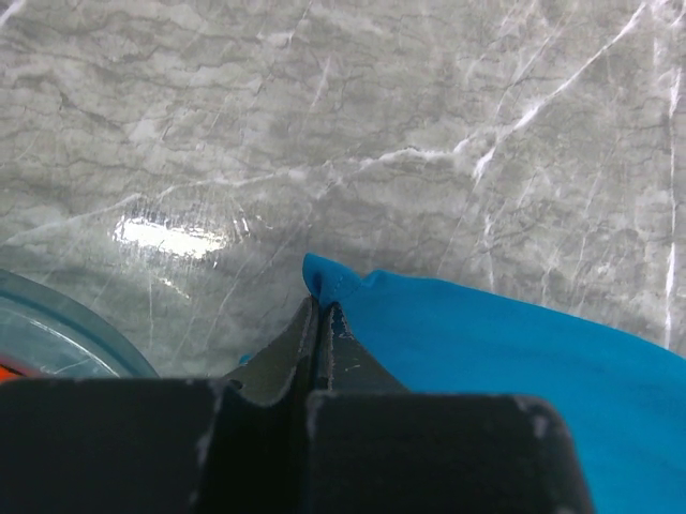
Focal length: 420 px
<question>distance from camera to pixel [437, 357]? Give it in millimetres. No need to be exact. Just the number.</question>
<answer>217</answer>
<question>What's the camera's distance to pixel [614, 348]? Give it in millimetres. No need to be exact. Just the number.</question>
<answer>234</answer>
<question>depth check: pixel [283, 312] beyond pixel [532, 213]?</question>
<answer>no</answer>
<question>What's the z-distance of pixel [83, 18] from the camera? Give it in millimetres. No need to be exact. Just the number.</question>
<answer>181</answer>
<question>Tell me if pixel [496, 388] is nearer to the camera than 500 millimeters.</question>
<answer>yes</answer>
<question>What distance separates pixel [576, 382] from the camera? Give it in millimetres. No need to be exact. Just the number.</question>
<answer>234</answer>
